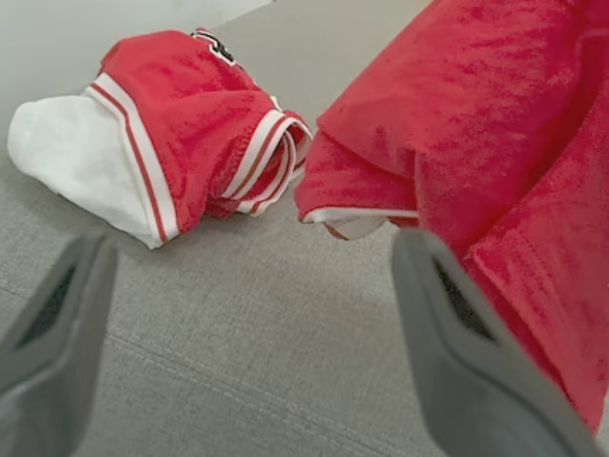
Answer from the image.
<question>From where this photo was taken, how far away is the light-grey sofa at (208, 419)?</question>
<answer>It's about 35.4 cm away.</answer>
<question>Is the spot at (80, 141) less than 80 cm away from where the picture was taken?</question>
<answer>Yes</answer>
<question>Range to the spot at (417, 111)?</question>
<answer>The spot at (417, 111) sits about 23.5 cm away.</answer>
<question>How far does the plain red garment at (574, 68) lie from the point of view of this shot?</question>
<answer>I'd estimate 23.8 cm.</answer>
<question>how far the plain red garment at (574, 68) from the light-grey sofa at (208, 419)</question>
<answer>23.7 cm</answer>
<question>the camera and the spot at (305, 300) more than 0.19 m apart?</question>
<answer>Yes</answer>
